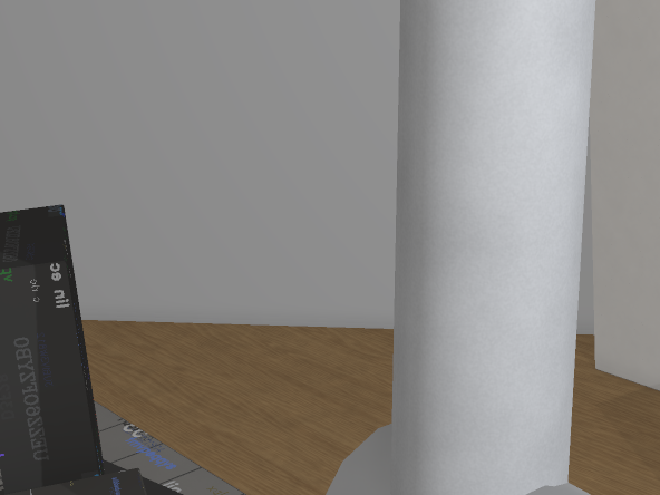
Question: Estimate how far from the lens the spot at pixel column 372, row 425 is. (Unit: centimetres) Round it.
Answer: 288

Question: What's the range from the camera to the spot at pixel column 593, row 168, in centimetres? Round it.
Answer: 291

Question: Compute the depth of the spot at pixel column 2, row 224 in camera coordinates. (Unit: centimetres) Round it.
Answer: 53

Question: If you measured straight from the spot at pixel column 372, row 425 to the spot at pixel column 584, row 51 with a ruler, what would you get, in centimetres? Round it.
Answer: 262

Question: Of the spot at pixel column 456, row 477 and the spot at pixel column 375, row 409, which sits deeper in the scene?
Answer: spot at pixel column 375, row 409

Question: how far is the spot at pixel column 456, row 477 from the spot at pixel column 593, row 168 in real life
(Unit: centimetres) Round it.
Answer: 268

